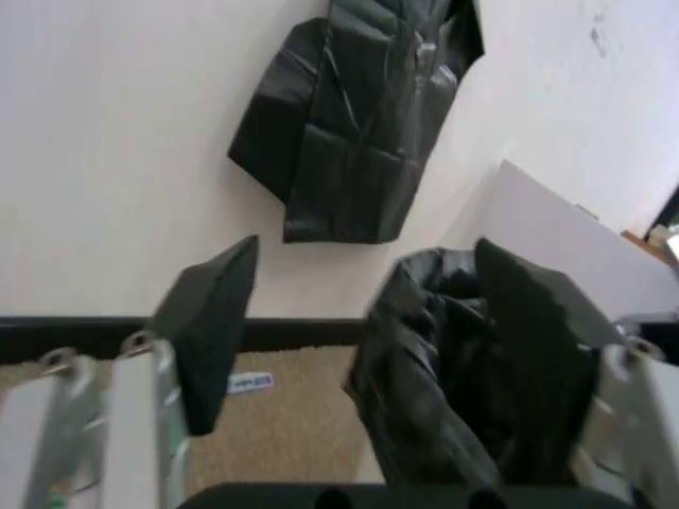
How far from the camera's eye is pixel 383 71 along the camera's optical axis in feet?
1.386

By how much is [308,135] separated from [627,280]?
1.893ft

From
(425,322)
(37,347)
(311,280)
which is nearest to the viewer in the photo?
(425,322)

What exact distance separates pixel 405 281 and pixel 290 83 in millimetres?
245

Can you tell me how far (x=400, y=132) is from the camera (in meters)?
0.490

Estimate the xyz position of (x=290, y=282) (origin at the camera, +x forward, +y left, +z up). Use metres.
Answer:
(0.573, 0.080, -0.030)

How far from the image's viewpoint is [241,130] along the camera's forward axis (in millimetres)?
404

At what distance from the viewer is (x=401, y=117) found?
47.8cm

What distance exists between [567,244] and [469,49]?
35.2 centimetres

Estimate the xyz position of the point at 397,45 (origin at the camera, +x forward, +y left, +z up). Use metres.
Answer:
(0.420, -0.073, 0.196)

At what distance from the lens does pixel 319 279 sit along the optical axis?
0.607 m

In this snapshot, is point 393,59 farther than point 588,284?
No

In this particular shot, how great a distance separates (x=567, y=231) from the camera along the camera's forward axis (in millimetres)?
658

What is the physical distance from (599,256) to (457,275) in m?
0.491

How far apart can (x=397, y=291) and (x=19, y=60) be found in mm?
320

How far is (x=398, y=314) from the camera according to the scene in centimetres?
24.5

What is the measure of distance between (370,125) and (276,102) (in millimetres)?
124

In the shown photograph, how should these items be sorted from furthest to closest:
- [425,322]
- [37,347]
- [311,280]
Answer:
[311,280], [37,347], [425,322]

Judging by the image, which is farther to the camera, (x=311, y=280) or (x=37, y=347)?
(x=311, y=280)

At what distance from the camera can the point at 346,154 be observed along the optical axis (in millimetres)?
442

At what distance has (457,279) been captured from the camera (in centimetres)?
29.4

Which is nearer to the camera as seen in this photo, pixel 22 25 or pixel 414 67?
pixel 22 25

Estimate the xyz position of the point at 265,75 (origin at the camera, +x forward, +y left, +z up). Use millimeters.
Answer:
(398, 84, 159)
